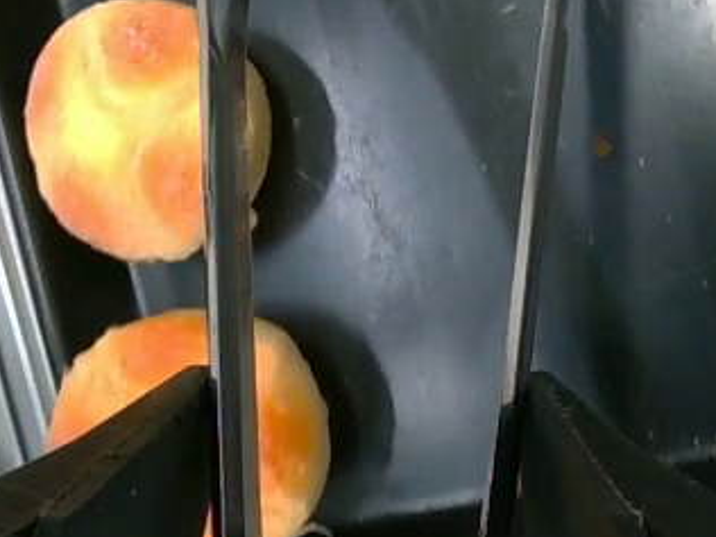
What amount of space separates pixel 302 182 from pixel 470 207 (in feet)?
0.152

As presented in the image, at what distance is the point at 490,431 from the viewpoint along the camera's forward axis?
210mm

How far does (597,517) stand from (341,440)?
14.6 centimetres

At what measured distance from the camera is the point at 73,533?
0.285 ft

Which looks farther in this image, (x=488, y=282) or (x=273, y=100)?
(x=273, y=100)

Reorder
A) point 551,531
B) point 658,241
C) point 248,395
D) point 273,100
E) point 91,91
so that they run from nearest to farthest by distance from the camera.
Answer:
point 551,531, point 248,395, point 658,241, point 91,91, point 273,100

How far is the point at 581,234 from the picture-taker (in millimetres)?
200

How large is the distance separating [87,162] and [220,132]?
7.2 centimetres

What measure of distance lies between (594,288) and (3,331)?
18.7cm

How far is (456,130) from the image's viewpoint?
0.696 feet

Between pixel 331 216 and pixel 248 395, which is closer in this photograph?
pixel 248 395

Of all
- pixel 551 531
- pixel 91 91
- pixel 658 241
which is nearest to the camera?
pixel 551 531

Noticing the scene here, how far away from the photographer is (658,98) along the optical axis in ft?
0.626

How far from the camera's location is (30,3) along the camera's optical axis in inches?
10.23

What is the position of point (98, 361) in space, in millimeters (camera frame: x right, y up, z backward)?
(-61, -22, -213)

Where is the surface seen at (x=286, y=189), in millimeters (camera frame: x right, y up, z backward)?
(-18, 21, -234)

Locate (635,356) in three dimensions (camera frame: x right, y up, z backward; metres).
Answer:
(0.062, -0.020, -0.194)

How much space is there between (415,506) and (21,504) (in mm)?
142

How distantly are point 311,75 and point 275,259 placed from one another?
48 mm

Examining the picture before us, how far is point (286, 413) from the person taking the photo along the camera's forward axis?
0.666 feet

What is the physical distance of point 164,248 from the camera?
0.220 metres

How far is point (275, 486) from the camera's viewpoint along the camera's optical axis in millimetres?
200
